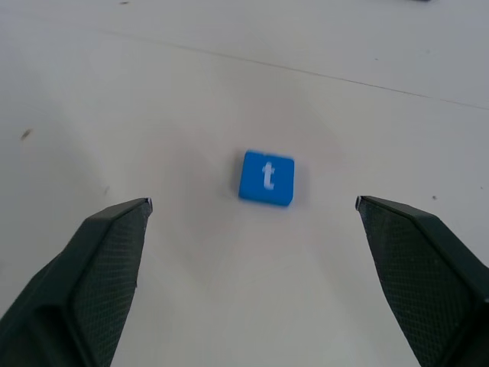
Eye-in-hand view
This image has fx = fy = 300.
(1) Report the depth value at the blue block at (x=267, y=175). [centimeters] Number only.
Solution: 19.5
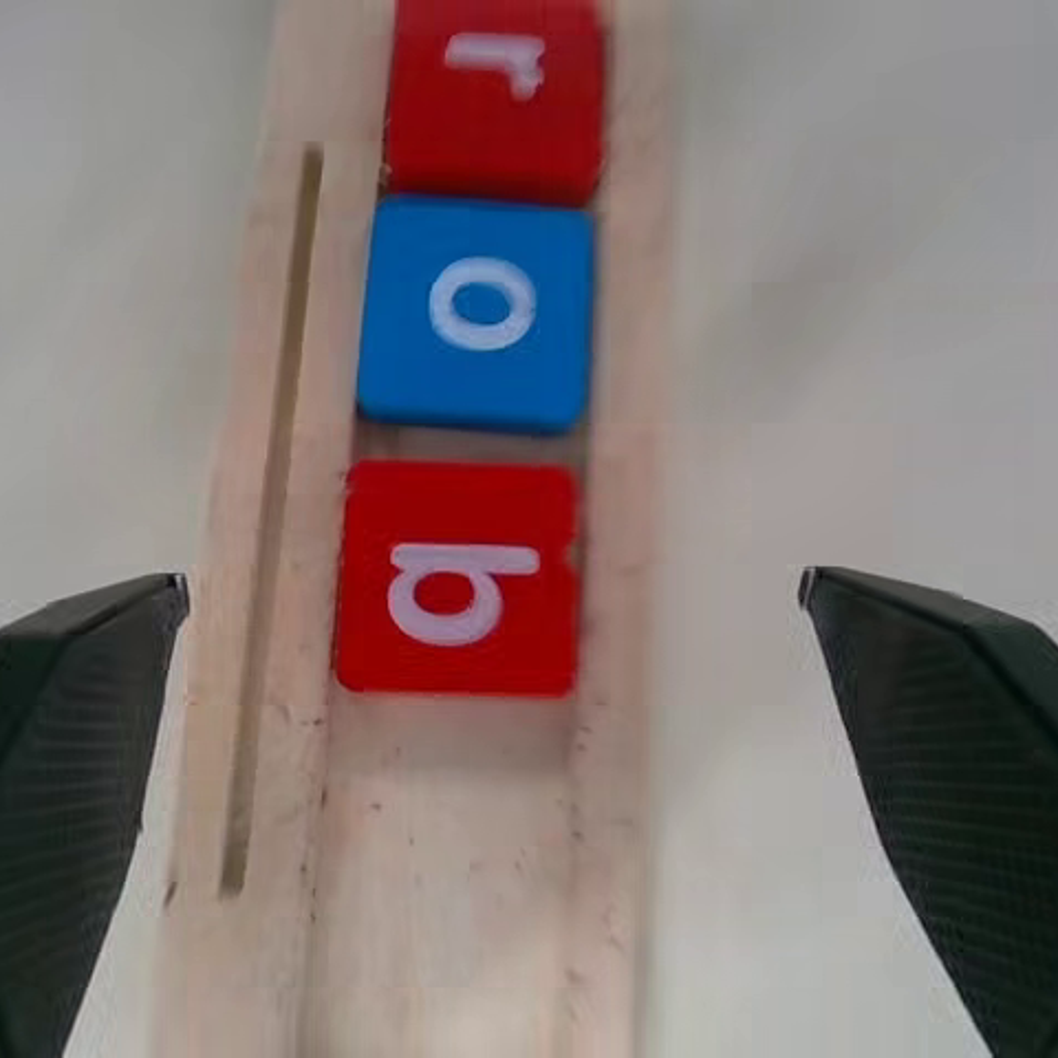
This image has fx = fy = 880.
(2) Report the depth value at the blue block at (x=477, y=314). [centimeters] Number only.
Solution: 12.7
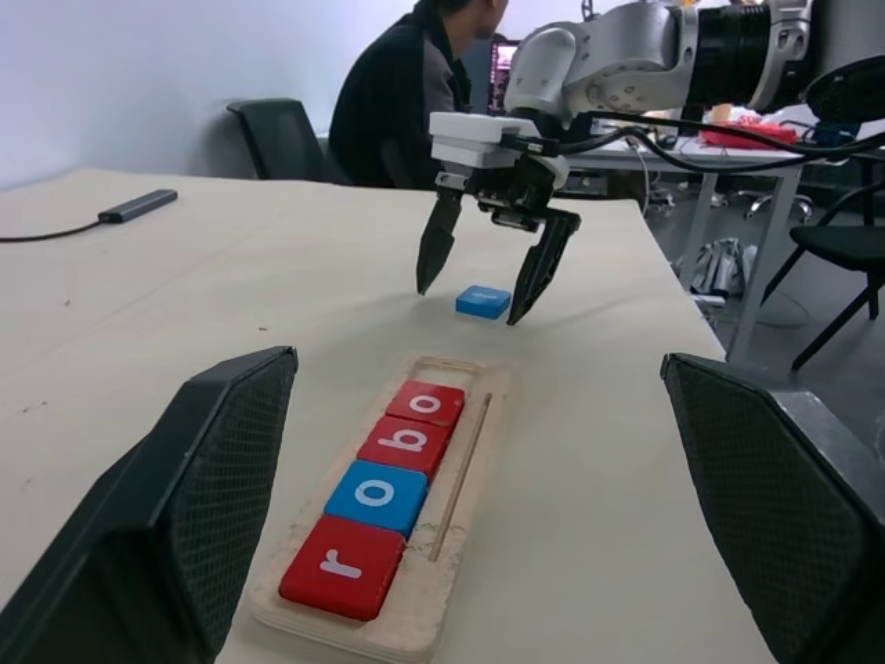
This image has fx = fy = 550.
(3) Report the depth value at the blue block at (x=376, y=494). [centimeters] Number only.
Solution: 22.2
